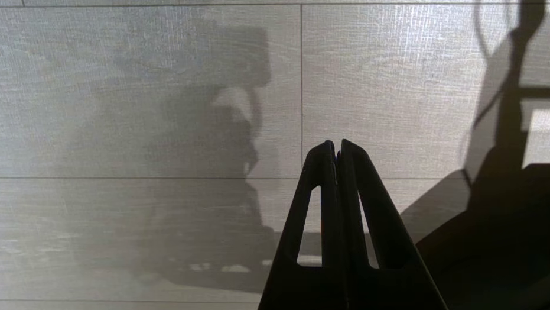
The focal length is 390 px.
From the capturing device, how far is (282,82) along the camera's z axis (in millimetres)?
423

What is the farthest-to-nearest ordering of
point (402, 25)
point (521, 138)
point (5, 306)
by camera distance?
1. point (5, 306)
2. point (521, 138)
3. point (402, 25)

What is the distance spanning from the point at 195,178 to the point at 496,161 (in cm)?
35.7

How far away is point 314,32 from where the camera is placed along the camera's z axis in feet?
1.31

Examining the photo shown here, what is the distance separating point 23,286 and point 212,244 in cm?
29.9

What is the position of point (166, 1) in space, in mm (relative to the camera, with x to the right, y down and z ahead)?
(-108, -154, 404)

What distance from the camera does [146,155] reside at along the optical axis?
18.61 inches

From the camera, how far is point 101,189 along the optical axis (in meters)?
0.50

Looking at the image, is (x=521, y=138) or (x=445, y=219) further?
(x=445, y=219)

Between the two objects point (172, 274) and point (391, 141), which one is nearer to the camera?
point (391, 141)

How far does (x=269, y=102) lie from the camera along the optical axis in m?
0.43

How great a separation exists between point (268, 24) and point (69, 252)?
40.9 centimetres

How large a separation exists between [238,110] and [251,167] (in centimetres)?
7.1

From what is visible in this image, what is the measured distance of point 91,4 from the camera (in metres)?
0.41

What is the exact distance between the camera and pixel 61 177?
498mm

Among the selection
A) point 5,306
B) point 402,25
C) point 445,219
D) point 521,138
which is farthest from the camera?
point 5,306

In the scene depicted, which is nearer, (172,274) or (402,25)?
(402,25)

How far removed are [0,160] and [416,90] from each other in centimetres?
50.4

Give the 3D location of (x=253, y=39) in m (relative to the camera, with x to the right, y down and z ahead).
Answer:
(-0.021, -0.119, 0.409)

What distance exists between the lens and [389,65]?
1.327ft

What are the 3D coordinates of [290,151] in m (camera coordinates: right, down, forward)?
(0.021, -0.004, 0.452)

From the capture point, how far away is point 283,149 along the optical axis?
45.2 centimetres

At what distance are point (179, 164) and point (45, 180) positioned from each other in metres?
0.18
